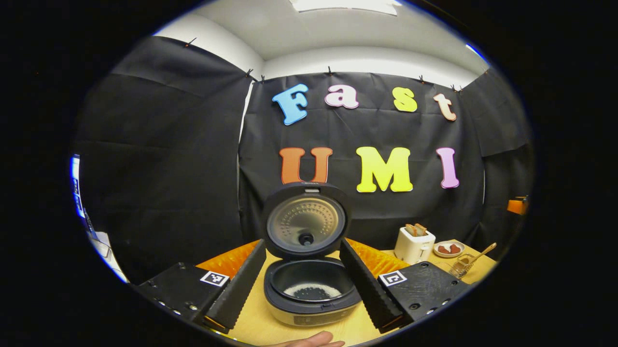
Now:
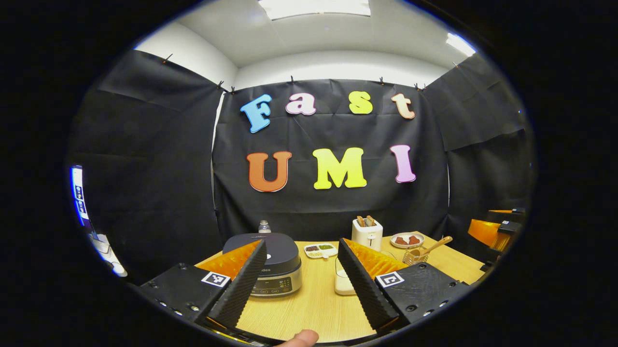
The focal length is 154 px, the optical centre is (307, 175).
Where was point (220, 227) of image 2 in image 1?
[244, 230]
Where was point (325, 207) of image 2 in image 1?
[368, 213]
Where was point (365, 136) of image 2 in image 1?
[411, 135]
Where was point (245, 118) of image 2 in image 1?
[278, 109]
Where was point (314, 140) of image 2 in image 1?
[357, 136]
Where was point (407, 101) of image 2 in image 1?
[448, 102]
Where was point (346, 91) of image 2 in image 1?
[389, 86]
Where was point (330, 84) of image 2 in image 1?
[371, 78]
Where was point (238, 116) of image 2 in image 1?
[269, 107]
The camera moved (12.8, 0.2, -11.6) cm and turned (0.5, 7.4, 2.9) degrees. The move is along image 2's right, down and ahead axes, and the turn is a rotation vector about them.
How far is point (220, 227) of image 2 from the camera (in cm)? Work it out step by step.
Match in image 1: (244, 230)
Lens distortion: too large to triangulate
Depth ≈ 96.1 cm
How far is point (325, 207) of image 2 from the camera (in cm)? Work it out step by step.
Match in image 1: (368, 213)
Lens distortion: too large to triangulate
Depth ≈ 91.9 cm
